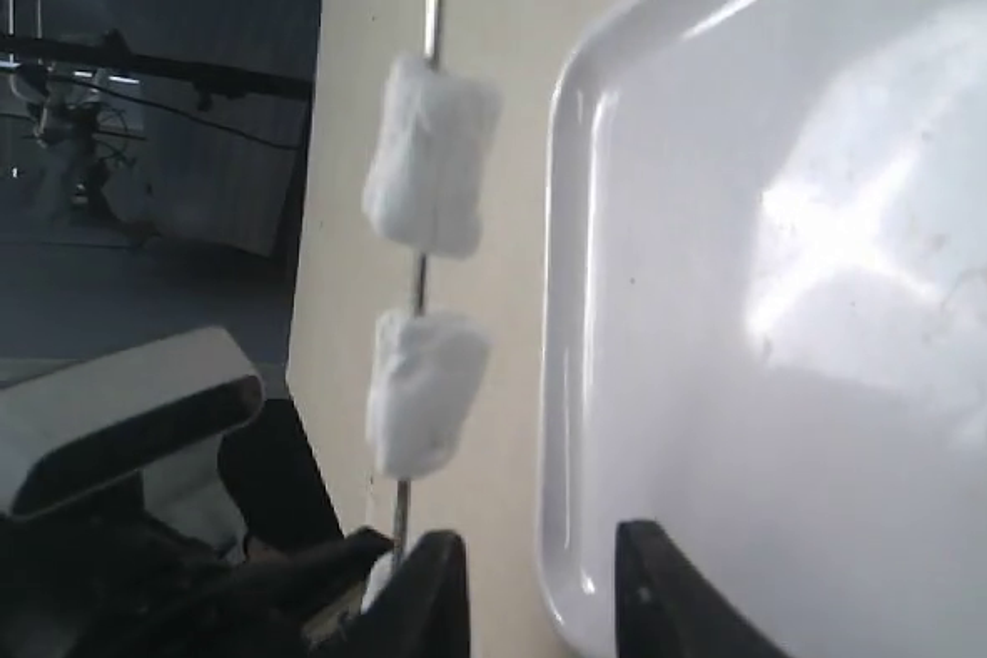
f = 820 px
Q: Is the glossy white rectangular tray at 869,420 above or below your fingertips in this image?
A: Above.
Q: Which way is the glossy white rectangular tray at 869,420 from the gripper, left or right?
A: Right.
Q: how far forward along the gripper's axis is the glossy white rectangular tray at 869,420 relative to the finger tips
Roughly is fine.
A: 5 cm.
